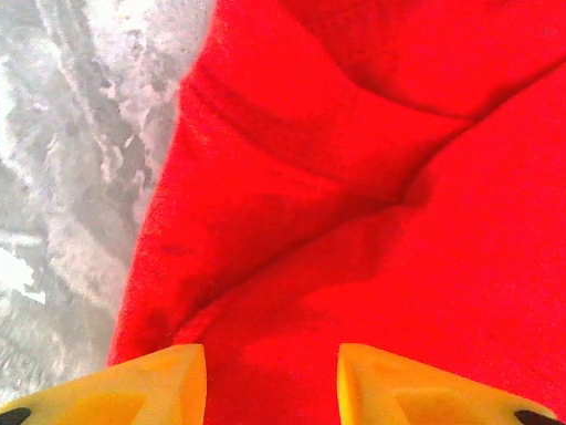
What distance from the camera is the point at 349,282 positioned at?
0.104m

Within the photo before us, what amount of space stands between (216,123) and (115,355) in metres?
0.056

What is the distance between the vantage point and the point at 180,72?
8.9 cm

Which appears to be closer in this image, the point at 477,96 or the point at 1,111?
the point at 1,111

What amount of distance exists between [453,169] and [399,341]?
45 millimetres

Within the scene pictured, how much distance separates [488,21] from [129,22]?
0.079 metres

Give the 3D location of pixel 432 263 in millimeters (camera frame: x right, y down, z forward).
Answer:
(37, 13, 108)

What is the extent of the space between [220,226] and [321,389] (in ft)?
0.157

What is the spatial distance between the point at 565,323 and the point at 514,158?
0.049 m

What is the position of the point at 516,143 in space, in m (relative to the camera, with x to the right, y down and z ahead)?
(0.057, -0.017, 0.108)

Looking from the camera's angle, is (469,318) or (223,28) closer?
(223,28)

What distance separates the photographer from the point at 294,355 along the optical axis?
10.4 centimetres

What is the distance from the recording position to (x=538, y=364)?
4.76 inches

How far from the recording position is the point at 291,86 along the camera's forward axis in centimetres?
9.3

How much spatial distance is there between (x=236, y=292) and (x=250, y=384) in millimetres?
23

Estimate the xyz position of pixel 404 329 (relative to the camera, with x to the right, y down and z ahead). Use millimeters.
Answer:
(30, 29, 110)

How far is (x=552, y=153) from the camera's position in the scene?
11.0cm

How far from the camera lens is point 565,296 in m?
0.118

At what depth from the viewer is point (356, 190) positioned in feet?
0.336

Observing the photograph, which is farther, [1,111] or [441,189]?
[441,189]

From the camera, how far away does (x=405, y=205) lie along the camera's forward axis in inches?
4.19
